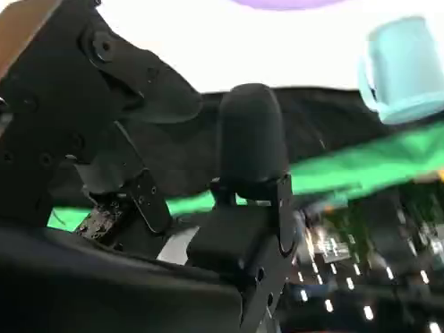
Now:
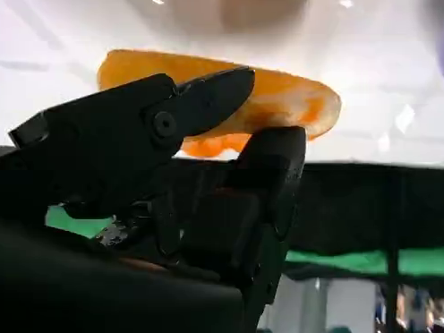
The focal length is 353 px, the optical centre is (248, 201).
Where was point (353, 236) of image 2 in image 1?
[209, 174]
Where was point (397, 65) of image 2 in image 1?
out of view
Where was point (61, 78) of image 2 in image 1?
out of view
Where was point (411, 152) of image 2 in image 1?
[220, 71]
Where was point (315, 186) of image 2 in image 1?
[163, 135]
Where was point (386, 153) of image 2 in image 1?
[200, 75]
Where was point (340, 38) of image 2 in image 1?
out of view
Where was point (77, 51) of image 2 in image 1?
out of view
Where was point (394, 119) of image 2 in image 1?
[189, 36]
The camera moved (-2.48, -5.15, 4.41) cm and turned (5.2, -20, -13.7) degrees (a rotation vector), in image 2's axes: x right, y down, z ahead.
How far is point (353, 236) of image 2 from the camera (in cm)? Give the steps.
Same point in image 1: (209, 174)
Lens distortion: small
Without the rotation = (209, 174) rotated by (-5.2, 20, 13.7) degrees = (337, 212)
Disparity in y = 212 - 236 = -24 px
Pixels from centre = 212 - 201 = 11 px
Depth = (focal length · move down - pixels from centre · move ahead) / disparity = (353 · (-5.15) - 11 · 4.41) / (-24) = (-1817.95 - 48.51) / (-24) = -1866.46 / (-24) = 77.8 cm
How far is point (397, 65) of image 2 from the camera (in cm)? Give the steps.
Same point in image 1: out of view, so can't triangulate
Depth ≈ 21.6 cm
